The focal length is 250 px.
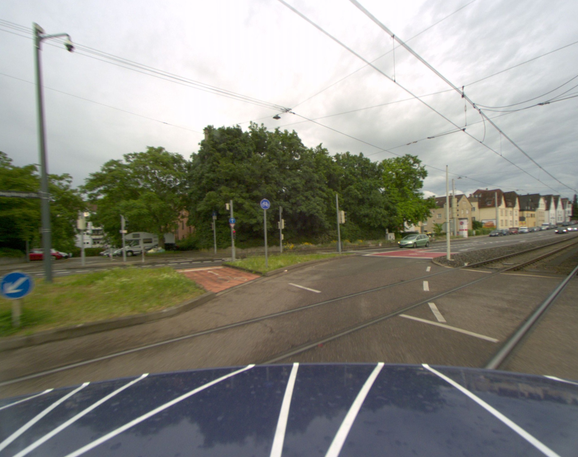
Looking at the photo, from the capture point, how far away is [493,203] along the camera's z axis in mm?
75585

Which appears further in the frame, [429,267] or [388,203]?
[388,203]

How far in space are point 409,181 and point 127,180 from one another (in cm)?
3723

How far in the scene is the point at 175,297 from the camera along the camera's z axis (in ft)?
20.1

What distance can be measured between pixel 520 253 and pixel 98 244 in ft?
306

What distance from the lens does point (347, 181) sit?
3625cm

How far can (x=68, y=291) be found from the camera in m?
7.19

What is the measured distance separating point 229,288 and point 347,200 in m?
27.7

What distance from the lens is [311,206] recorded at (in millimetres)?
24459

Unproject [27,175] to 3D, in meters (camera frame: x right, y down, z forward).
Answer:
(-19.29, -3.90, 19.34)

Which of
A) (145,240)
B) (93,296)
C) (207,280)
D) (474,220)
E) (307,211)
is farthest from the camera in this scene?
(474,220)

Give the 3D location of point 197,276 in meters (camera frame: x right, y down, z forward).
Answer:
(-3.73, 1.95, 10.30)

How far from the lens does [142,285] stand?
6.52 meters

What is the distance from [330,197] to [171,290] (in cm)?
2398

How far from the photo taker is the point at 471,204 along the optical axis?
69408 millimetres

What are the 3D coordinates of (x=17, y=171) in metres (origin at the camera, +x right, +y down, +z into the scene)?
(-18.73, -3.87, 18.07)

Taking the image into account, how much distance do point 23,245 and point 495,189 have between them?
4089 inches

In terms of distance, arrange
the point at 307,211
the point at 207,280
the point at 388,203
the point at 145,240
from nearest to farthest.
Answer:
the point at 207,280 < the point at 307,211 < the point at 145,240 < the point at 388,203

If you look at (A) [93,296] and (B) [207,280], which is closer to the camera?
(A) [93,296]

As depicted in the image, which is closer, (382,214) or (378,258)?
(378,258)

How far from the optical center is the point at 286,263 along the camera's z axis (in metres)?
12.2

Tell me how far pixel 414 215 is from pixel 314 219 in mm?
19316

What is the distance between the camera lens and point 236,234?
2383cm
